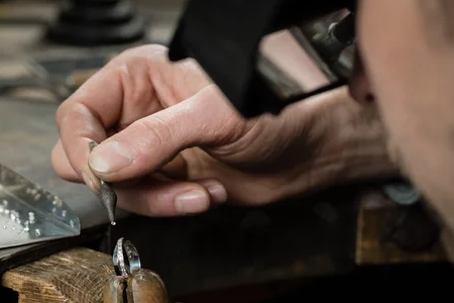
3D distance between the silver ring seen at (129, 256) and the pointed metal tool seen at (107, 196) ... 0.038 m
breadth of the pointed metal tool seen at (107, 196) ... 0.008 m
